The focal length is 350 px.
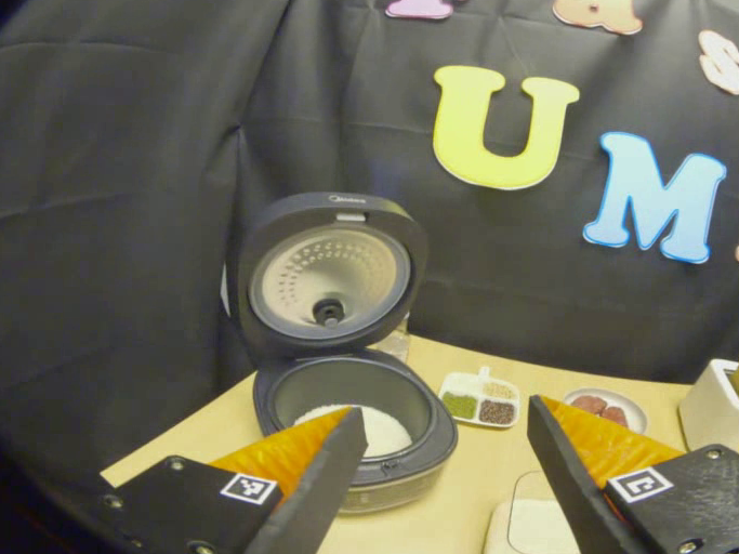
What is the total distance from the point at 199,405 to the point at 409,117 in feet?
3.73

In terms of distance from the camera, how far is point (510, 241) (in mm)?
771

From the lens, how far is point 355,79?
0.79 metres

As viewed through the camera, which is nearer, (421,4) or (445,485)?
(445,485)

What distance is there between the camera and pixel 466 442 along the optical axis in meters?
0.54

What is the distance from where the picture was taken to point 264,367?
486 mm

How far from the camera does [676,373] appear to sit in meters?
0.69

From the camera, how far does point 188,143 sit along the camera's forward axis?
760 millimetres

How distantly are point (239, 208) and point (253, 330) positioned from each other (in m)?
0.63

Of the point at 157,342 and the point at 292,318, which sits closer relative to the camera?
the point at 292,318

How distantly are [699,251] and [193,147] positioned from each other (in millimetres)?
1359

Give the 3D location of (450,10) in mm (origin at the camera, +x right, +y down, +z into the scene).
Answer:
(163, -789, 631)

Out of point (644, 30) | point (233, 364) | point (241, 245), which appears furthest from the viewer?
point (233, 364)

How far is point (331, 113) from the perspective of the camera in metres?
0.83

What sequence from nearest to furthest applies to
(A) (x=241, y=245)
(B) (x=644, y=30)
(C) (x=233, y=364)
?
1. (A) (x=241, y=245)
2. (B) (x=644, y=30)
3. (C) (x=233, y=364)

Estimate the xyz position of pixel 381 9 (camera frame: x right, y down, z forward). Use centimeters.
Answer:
(-2.3, -84.3, 69.9)

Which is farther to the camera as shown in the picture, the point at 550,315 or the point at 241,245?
the point at 550,315

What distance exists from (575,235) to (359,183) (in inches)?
22.15

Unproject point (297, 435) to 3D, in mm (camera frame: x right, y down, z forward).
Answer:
(-31, 70, 121)

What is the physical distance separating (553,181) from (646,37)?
21.75 inches

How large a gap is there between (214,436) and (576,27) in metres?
1.26

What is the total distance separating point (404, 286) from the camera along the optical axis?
19.68 inches

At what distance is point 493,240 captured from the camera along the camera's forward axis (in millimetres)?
786
